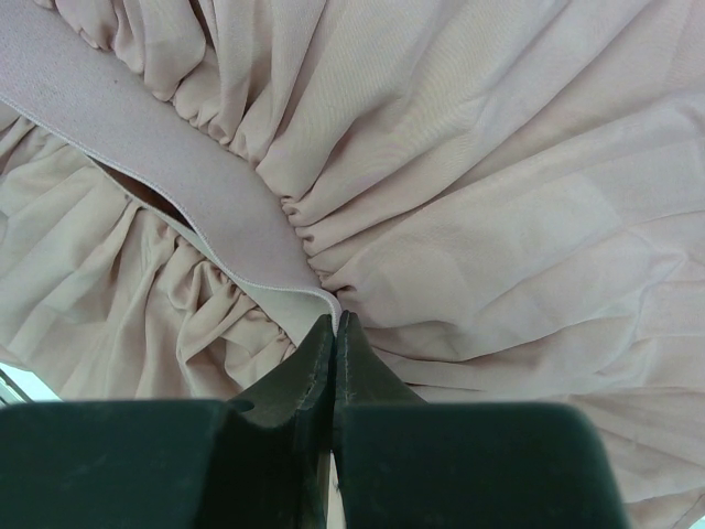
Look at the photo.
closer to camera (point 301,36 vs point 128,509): point 128,509
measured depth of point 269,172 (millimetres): 145
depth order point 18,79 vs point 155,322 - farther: point 155,322
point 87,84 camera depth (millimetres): 132
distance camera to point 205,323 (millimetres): 169
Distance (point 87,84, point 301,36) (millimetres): 70
